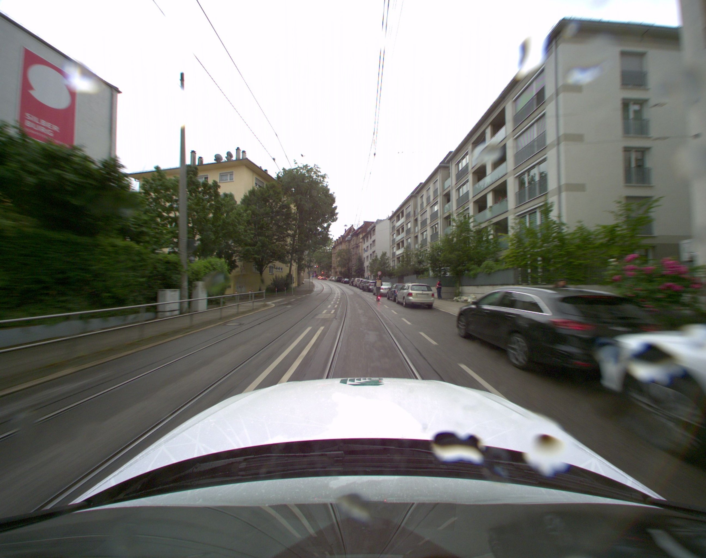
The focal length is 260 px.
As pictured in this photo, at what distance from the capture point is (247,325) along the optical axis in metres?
9.32

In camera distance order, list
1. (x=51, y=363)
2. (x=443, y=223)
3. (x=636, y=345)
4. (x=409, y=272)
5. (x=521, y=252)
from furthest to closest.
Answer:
1. (x=409, y=272)
2. (x=443, y=223)
3. (x=521, y=252)
4. (x=51, y=363)
5. (x=636, y=345)

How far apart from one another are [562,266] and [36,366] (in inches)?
728

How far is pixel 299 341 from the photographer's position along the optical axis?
6779 millimetres

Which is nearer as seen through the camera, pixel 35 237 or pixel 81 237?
pixel 35 237

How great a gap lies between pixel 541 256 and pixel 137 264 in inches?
709

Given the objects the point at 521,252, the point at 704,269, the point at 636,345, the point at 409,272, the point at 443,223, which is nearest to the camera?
the point at 636,345

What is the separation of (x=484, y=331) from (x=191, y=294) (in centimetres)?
1271

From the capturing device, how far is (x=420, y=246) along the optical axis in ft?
133

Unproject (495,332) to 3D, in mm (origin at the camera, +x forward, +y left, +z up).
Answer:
(5634, -2942, -1162)

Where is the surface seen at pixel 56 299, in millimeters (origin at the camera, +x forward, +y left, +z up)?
(7045, 8029, -590)

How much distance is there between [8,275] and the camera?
588 centimetres

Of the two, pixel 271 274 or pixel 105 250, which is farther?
pixel 271 274

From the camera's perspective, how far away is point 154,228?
10793mm

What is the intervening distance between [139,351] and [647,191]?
23930 mm

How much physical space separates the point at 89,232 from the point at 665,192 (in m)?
26.8

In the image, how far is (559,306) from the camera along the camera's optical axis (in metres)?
4.13

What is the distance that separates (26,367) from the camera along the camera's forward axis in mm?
4527

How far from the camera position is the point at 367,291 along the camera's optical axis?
1479 inches

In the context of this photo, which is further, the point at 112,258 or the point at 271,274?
the point at 271,274

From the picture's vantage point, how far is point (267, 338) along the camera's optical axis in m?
7.06

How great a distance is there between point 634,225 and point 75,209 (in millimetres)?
23316

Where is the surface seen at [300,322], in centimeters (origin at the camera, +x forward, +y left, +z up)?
(977, 212, -163)
